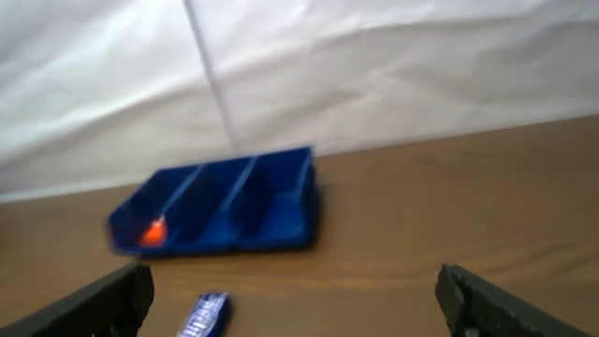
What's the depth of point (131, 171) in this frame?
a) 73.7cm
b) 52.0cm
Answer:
a
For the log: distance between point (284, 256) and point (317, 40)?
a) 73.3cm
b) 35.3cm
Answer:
b
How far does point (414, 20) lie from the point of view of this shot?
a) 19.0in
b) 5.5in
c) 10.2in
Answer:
a
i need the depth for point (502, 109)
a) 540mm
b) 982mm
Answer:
a
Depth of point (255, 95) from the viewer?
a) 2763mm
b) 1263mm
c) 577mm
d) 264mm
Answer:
c
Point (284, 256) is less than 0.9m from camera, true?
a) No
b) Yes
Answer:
b
